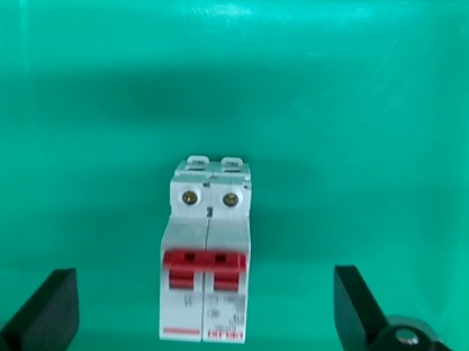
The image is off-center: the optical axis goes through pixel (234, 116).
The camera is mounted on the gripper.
**Question:** Could you estimate how far the breaker is from the gripper's fingertips in each direction? Please give signed x, y, z in inches, where the axes are x right, y up, z backward.
**Answer:** 0.0, 0.4, -0.4

